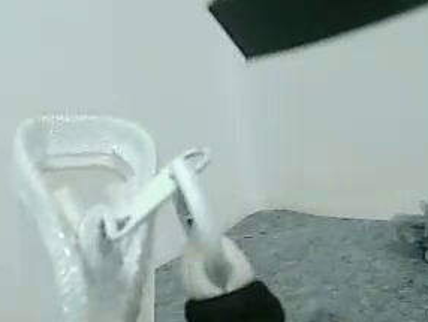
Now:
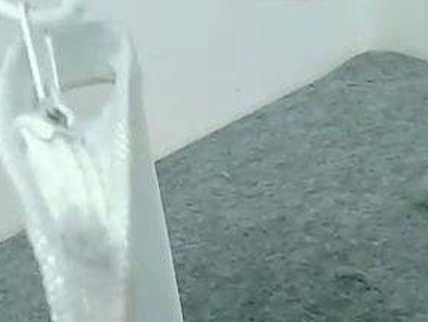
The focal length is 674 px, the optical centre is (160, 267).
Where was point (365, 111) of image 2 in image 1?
[260, 257]
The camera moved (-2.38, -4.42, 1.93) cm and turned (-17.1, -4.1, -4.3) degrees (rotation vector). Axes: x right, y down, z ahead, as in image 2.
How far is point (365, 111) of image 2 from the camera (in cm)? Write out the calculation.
In image 1: (260, 257)
Lens distortion: small
With the camera's turn undone = (260, 257) rotated by (17.1, 4.1, 4.3) degrees = (325, 57)
Disparity in y = 57 − 111 = -54 px
Pixels from centre = 57 − 267 = -210 px
Depth = (focal length × move down − pixels from centre × move ahead) / disparity = (674 × (-4.42) − (-210) × 1.93) / (-54) = (-2979.08 − (-405.3)) / (-54) = -2573.78 / (-54) = 47.7 cm
